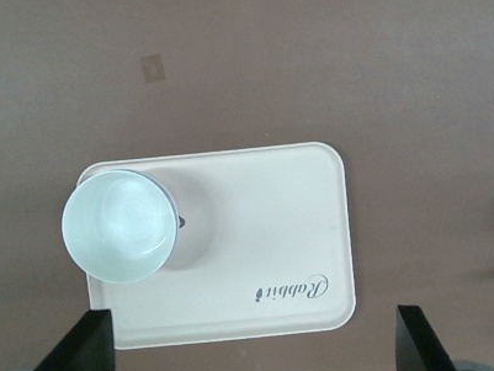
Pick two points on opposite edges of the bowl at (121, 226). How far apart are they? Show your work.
Real size ≈ 12.1 cm
Opposite edges: (80, 186), (161, 267)
Size in the image = √((161 - 80)² + (267 - 186)²) = 115 px
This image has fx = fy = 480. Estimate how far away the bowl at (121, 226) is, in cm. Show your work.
Distance from the camera = focal length · real size / size in the image = 480 · 12.1 / 115 = 50.5 cm
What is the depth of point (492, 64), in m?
0.548
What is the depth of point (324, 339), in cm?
56.6
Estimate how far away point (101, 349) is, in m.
0.141
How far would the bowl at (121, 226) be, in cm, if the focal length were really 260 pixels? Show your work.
Distance from the camera = focal length · real size / size in the image = 260 · 12.1 / 115 = 27.4 cm
